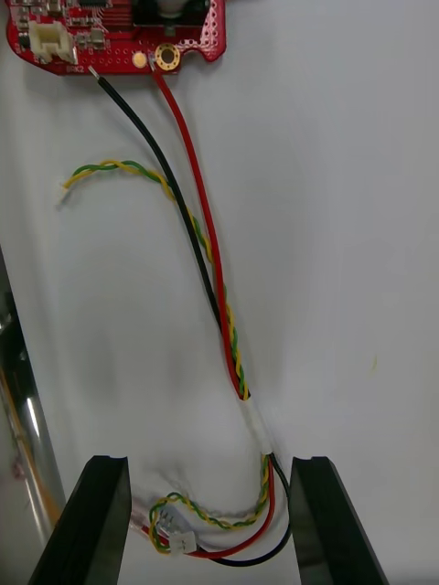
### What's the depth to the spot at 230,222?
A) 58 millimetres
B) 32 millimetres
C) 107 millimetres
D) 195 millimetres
C

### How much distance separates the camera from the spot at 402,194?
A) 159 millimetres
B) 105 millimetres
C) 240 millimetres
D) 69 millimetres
B

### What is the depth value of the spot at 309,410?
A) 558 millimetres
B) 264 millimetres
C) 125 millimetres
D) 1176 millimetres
C

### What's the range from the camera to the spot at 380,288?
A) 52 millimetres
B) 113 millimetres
B

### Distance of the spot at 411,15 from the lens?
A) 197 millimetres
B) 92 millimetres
B

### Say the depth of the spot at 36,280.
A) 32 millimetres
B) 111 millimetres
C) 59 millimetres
B

